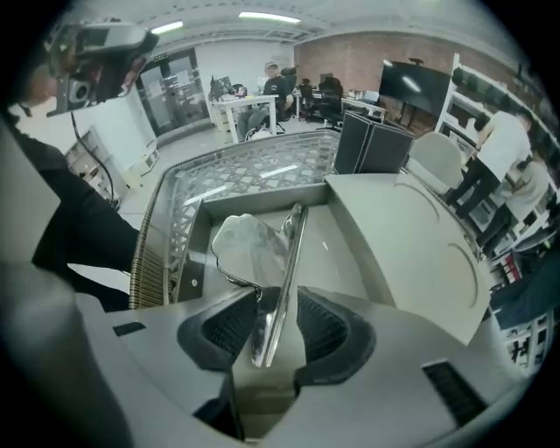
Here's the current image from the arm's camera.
Question: Does the grey open container near (350, 258) sit beyond the 4 inches mark from the camera? True or false?
Answer: True

Question: Which one's further back, the spot at pixel (327, 166) or the spot at pixel (284, 143)?
Answer: The spot at pixel (284, 143) is the farther one.

Question: What depth does the camera see the spot at pixel (212, 168) at?
Answer: Approximately 12 inches.

Question: What's the range from the camera to the spot at pixel (332, 178)?
Answer: The spot at pixel (332, 178) sits about 6 inches away.

Question: Tell me the distance between the camera and the spot at pixel (202, 115).
Answer: 119 inches from the camera.

Question: which is nearer, the spot at pixel (387, 270) or the spot at pixel (356, 164)
Answer: The spot at pixel (387, 270), I think.

